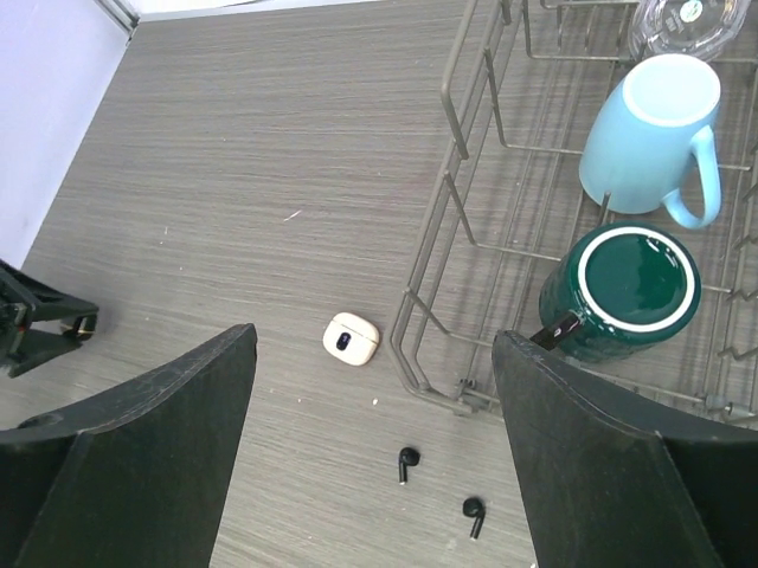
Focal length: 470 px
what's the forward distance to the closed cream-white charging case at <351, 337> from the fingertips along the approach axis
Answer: 165 millimetres
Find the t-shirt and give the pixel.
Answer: not in the image
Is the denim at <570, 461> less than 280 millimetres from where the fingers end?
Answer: no denim visible
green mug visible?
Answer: yes
